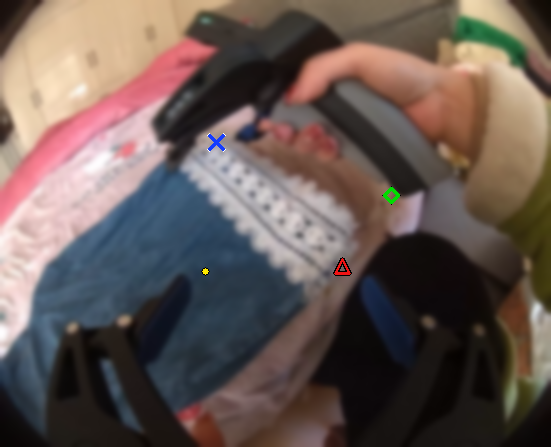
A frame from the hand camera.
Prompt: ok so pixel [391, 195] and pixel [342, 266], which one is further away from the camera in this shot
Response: Pixel [391, 195].

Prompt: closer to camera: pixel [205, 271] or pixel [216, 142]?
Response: Pixel [205, 271].

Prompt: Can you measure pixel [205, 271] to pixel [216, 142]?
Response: 13.6 cm.

